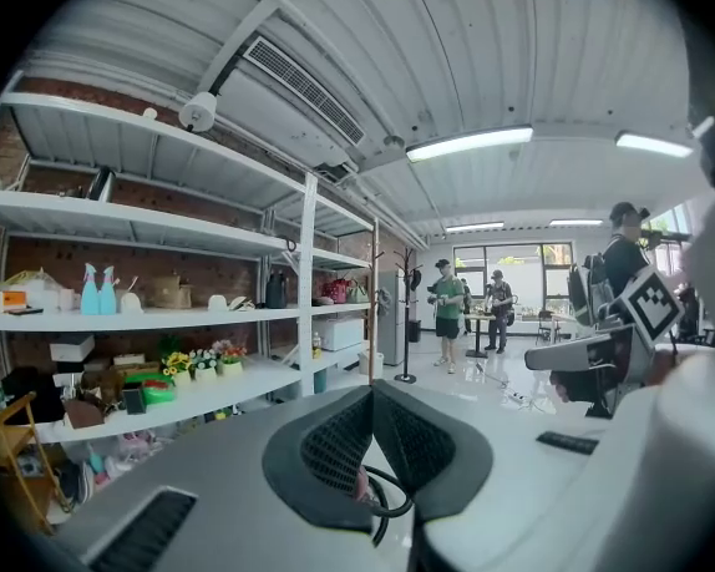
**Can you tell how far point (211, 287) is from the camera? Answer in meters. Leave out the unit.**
1.252

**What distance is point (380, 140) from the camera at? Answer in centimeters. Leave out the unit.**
185.8

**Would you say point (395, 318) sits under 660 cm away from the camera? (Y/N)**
Y.

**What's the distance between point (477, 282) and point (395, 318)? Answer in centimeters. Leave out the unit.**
367.4

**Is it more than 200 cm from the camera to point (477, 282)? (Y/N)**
Y.

